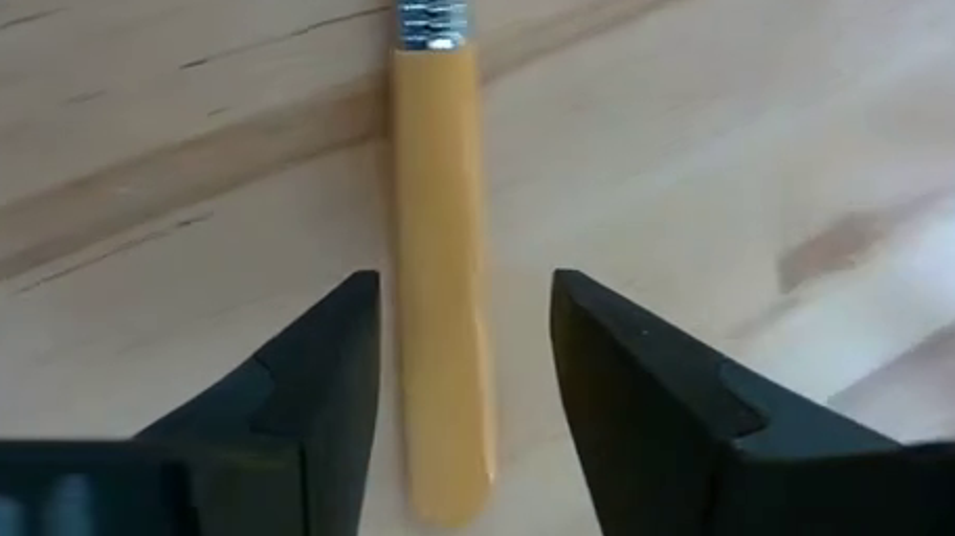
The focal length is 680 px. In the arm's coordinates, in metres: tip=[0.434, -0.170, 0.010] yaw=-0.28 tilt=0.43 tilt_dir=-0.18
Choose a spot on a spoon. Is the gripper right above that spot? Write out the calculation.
Spoon: at (440, 264)
Spot straight below the gripper: (443, 276)
Error right in the picture ≈ -0.001 m
Error up in the picture ≈ 0.002 m
Picture right, in the arm's axes = (cos(yaw), sin(yaw)) = (cos(-0.28), sin(-0.28)) = (0.961, -0.276)
Picture up, in the arm's axes = (-sin(yaw), cos(yaw)) = (0.276, 0.961)
Move = error right × picture right + error up × picture up = -0.001 × (0.961, -0.276) + 0.002 × (0.276, 0.961) = (0.000, 0.002) m
Goal = tip + move = (0.434, -0.170) + (0.000, 0.002) = (0.434, -0.168) m
Length of the move = √(0.000² + 0.002²) = 0.002 m
Lined up (within 0.02 m)? 0.002 < 0.02, so yes
